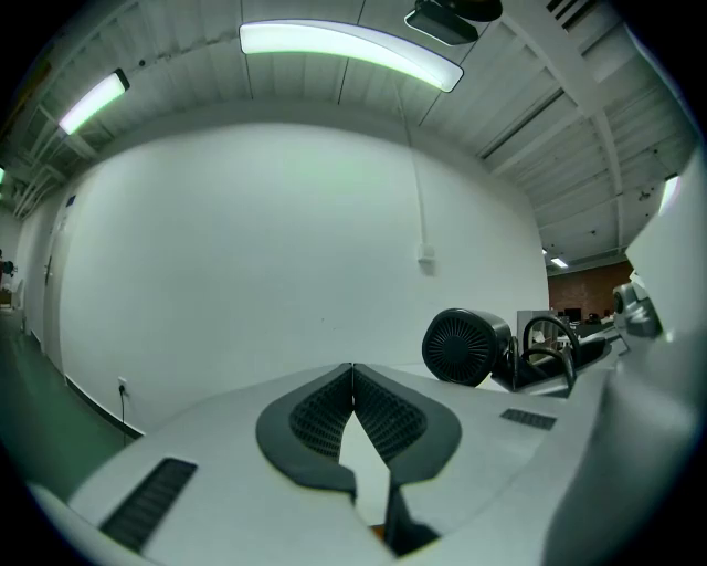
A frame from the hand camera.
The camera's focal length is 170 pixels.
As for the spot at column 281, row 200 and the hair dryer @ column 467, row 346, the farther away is the spot at column 281, row 200.
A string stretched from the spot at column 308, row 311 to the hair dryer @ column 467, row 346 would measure 24 inches.
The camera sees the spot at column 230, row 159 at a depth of 27 inches.
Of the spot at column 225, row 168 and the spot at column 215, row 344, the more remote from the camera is the spot at column 225, row 168.
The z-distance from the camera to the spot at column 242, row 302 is 25 inches.
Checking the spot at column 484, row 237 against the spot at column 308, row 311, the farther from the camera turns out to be the spot at column 484, row 237.
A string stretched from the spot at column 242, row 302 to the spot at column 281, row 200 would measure 20 inches.
